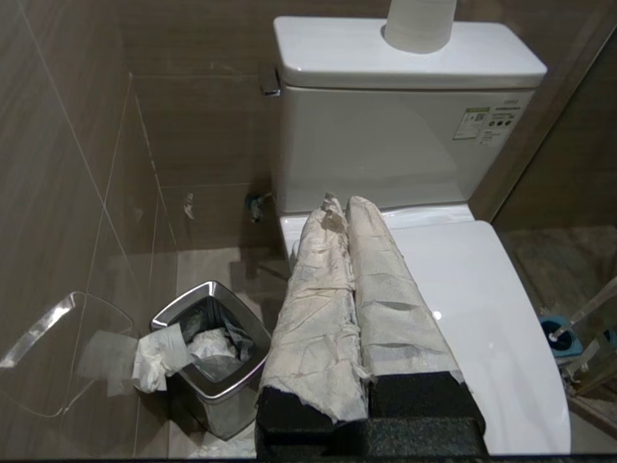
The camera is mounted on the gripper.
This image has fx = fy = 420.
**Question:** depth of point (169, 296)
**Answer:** Point (169, 296) sits about 110.5 centimetres away.

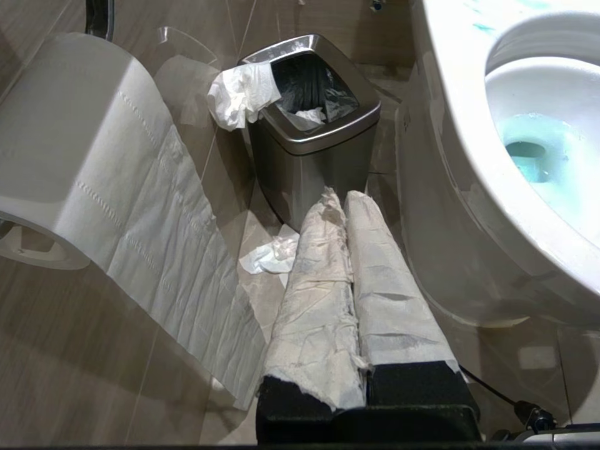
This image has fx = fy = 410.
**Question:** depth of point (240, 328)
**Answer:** Point (240, 328) sits about 46.9 centimetres away.

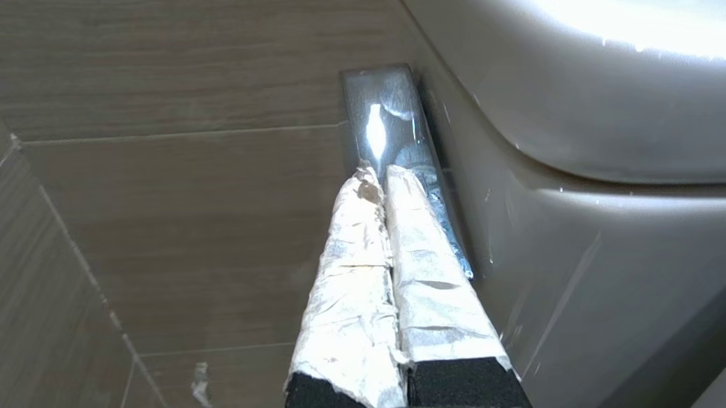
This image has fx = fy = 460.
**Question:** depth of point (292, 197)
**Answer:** Point (292, 197) sits about 42.6 centimetres away.

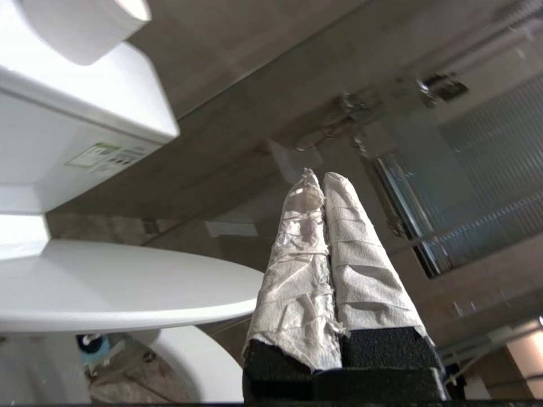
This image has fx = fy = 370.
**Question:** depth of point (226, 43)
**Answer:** Point (226, 43) sits about 86.4 centimetres away.

